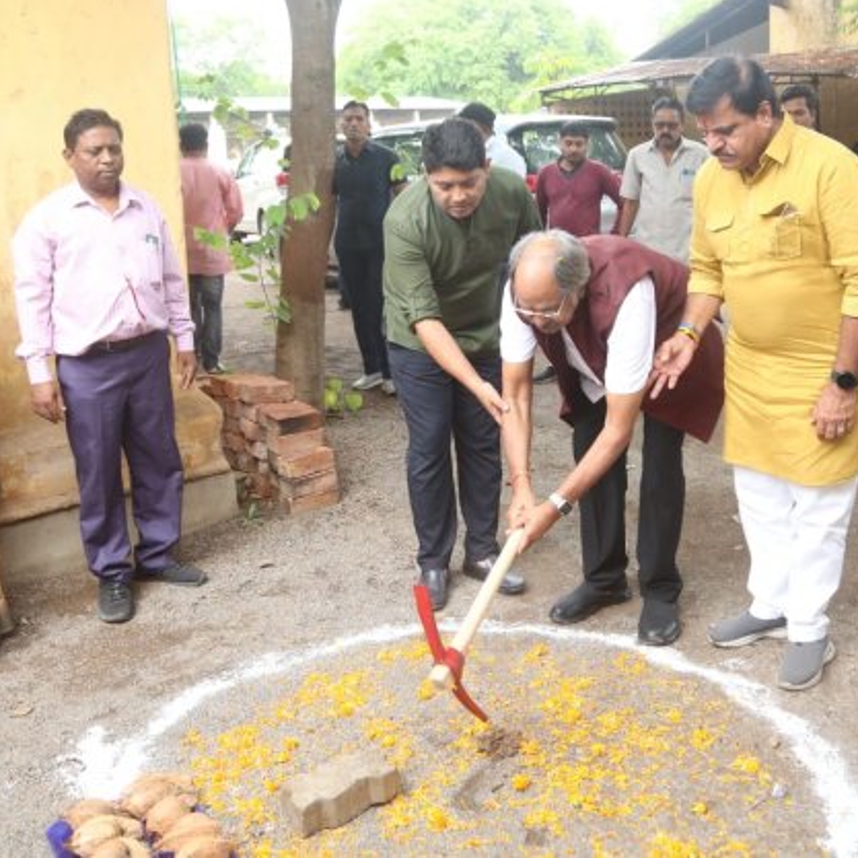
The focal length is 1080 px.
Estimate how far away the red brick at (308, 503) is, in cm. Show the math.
Edges: (284, 508), (340, 495)
Real size ≈ 26.2 cm
Apparent size = √((340 - 284)² + (508 - 495)²) = 57 px
Depth = focal length · real size / apparent size = 1080 · 26.2 / 57 = 496.4 cm
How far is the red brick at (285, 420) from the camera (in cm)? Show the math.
Edges: (257, 422), (322, 413)
Real size ≈ 29.9 cm
Apparent size = √((322 - 257)² + (422 - 413)²) = 66 px
Depth = focal length · real size / apparent size = 1080 · 29.9 / 66 = 489.3 cm
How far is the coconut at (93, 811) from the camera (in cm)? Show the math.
Edges: (62, 819), (114, 802)
Real size ≈ 13.0 cm
Apparent size = √((114 - 62)² + (819 - 802)²) = 55 px
Depth = focal length · real size / apparent size = 1080 · 13.0 / 55 = 255.3 cm
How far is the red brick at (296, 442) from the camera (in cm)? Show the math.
Edges: (268, 449), (326, 437)
Real size ≈ 27.0 cm
Apparent size = √((326 - 268)² + (449 - 437)²) = 59 px
Depth = focal length · real size / apparent size = 1080 · 27.0 / 59 = 494.2 cm
